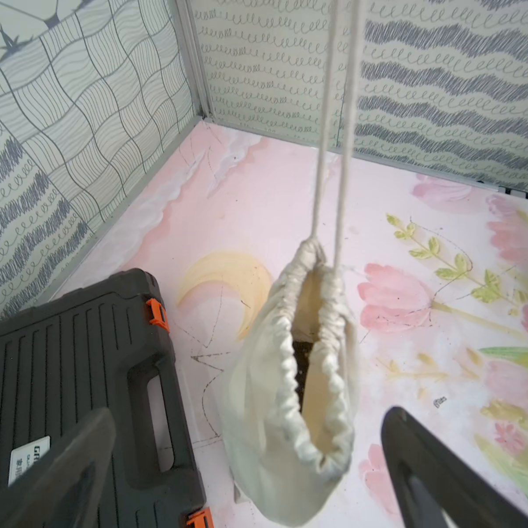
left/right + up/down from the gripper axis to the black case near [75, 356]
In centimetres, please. left by 20.7 centimetres and down by 17.3 centimetres
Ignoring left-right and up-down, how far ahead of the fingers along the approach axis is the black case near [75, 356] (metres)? roughly 0.205 metres
